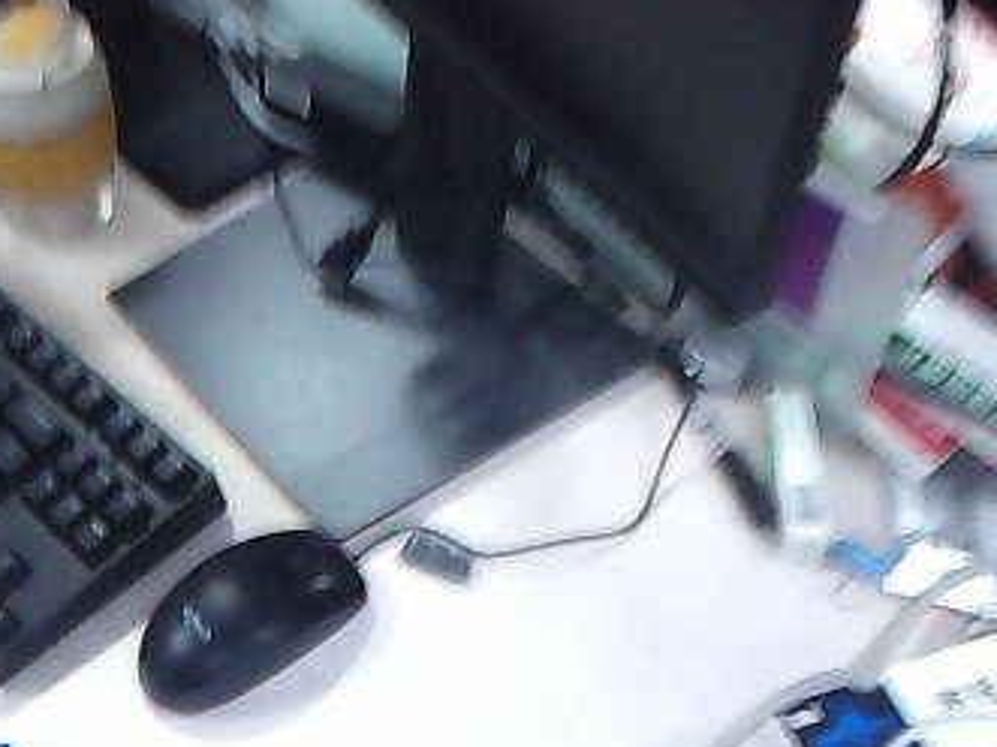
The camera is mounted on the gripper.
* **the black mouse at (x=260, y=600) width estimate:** 6.1 cm
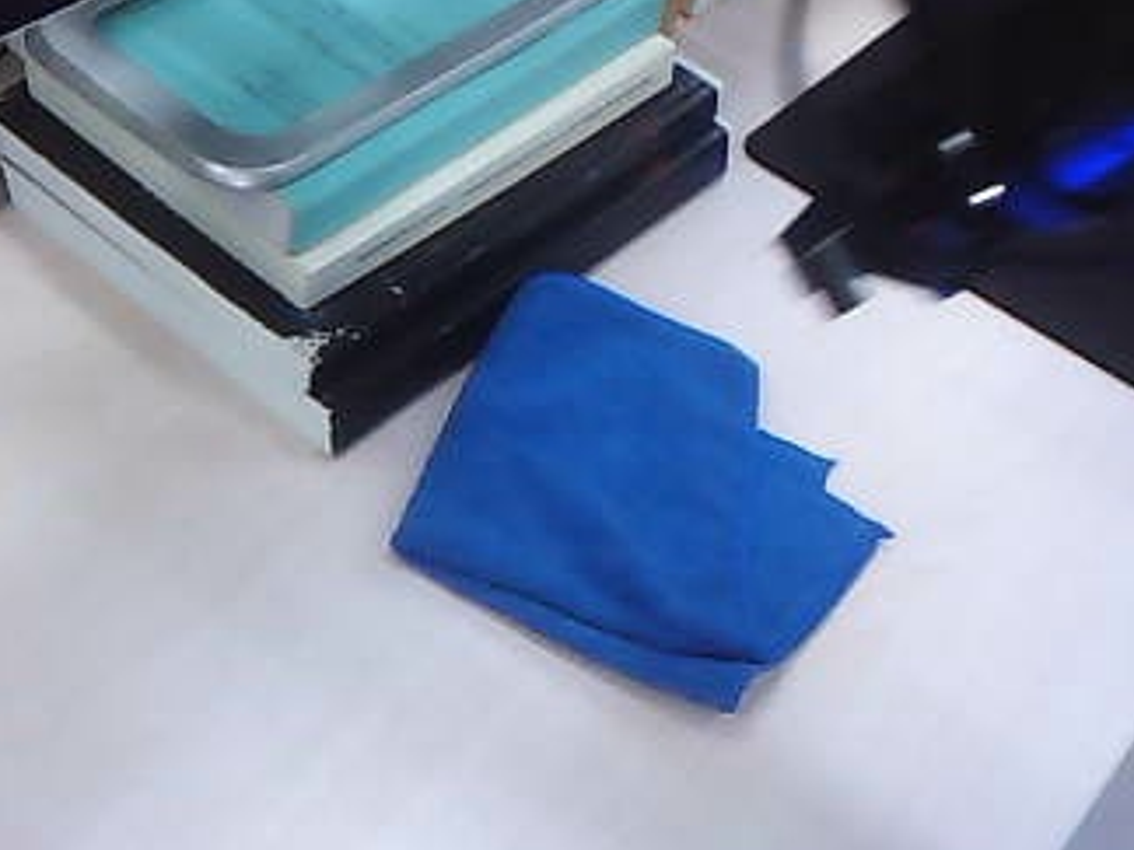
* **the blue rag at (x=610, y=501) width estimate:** 17.9 cm
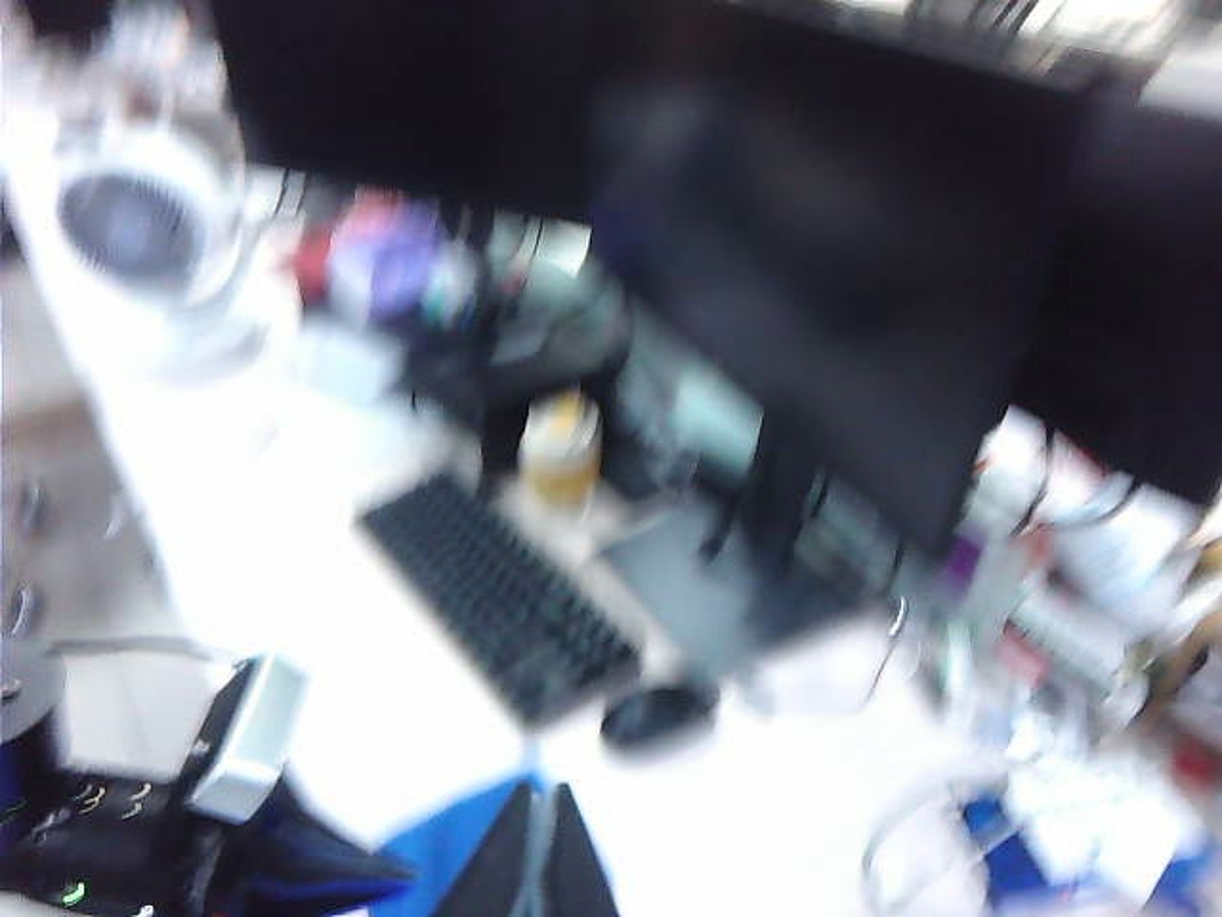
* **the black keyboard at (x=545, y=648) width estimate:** 12.6 cm
